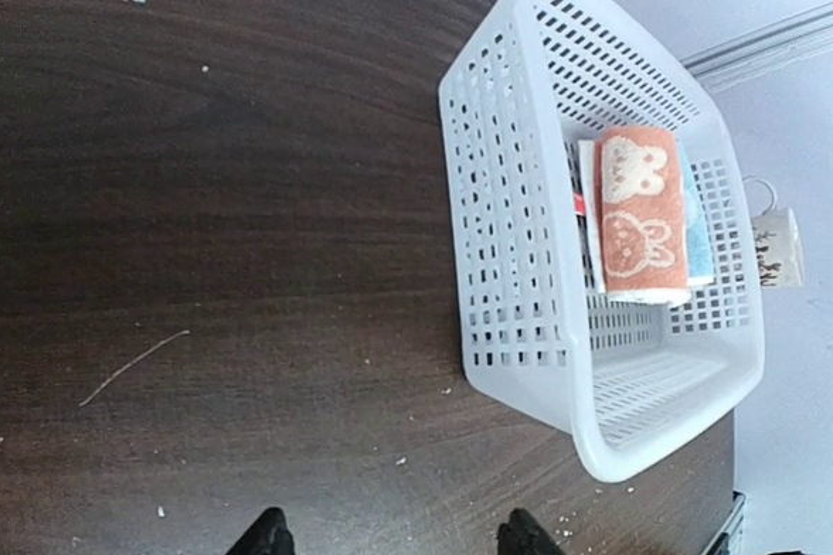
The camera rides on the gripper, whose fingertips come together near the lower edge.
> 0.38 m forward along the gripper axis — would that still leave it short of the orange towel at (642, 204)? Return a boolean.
false
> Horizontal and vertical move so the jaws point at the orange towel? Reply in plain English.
To center the orange towel on the tool axis, the gripper moves 0.183 m right and 0.011 m up.
